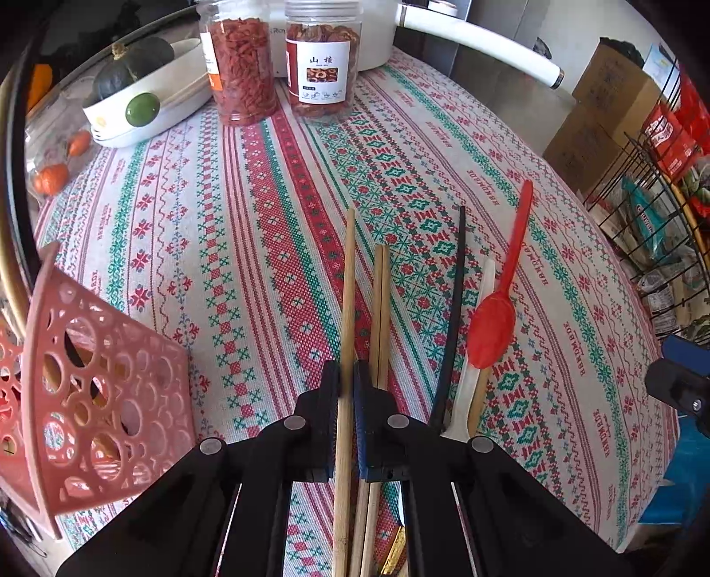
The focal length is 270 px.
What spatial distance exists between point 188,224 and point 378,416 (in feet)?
0.548

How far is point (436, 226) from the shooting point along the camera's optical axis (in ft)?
0.554

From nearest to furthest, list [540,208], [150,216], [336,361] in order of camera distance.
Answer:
1. [336,361]
2. [150,216]
3. [540,208]

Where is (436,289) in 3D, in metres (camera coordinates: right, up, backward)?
(0.051, 0.006, -0.151)

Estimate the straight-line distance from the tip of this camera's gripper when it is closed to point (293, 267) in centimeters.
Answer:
6.4

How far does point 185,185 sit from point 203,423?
0.558ft

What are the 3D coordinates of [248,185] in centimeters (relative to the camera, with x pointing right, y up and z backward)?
(-7.0, 8.1, -17.3)

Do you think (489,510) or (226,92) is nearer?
(489,510)

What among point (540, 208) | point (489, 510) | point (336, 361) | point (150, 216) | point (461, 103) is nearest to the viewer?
point (489, 510)

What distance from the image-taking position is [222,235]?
0.156 m

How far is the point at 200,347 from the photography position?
0.131m

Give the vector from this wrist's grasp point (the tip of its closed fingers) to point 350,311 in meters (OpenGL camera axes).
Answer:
(0.002, 0.029, -0.007)

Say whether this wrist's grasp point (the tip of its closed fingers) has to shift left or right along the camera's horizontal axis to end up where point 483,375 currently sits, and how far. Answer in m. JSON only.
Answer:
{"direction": "right", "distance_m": 0.074}

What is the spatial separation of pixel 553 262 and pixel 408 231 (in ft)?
0.396

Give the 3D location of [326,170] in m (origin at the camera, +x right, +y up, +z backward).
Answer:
(-0.015, 0.094, -0.182)

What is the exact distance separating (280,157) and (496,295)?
18.0cm

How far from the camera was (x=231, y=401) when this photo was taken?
12.1cm

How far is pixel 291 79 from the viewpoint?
166 millimetres

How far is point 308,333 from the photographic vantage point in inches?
5.40

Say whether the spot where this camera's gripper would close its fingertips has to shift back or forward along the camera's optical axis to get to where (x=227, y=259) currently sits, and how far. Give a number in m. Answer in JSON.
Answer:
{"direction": "forward", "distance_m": 0.019}

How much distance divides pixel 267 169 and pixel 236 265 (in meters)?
0.082

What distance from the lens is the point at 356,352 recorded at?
0.136 meters

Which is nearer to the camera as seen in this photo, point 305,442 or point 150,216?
point 305,442

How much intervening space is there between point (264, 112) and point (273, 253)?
0.158m

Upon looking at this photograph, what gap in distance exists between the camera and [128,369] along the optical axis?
0.075 m

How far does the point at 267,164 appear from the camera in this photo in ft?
0.597
